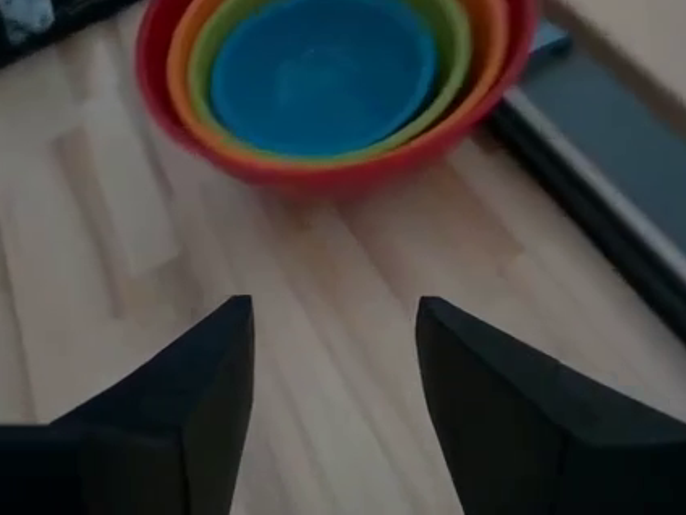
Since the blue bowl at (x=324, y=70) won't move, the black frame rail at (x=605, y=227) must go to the left in the image to meet it.
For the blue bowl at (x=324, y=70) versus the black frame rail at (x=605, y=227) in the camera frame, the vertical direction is up.
